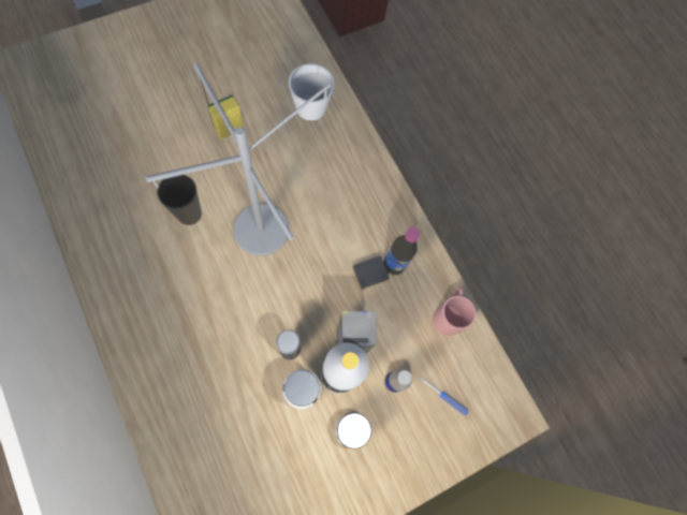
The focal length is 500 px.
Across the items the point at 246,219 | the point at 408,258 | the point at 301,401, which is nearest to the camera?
the point at 301,401

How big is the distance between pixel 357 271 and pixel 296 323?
19.9 centimetres

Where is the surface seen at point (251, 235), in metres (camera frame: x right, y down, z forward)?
(-0.235, -0.056, 1.293)

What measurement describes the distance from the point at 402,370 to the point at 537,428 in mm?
385

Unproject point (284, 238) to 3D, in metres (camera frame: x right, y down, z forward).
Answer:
(-0.150, -0.048, 1.297)

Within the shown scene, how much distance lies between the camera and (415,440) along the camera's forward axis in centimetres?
118.5

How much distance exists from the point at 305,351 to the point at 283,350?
0.468ft

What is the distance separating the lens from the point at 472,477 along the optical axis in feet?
5.813

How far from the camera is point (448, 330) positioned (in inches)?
47.89

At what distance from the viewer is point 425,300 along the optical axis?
1.290m

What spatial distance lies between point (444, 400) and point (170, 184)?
791 millimetres

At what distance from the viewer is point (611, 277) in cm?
230.9

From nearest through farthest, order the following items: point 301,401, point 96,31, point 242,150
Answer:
point 242,150 < point 301,401 < point 96,31

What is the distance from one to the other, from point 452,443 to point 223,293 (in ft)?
2.162

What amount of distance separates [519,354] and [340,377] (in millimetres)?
1438

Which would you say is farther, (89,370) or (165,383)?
(165,383)

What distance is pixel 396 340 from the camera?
1253mm

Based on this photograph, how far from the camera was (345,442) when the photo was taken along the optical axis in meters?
1.068

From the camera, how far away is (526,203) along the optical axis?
239.2 centimetres

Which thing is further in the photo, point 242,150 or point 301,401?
point 301,401

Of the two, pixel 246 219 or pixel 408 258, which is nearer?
pixel 408 258

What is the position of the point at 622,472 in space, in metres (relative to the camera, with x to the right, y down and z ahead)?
(1.133, 0.875, 2.052)

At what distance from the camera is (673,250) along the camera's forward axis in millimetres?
2375
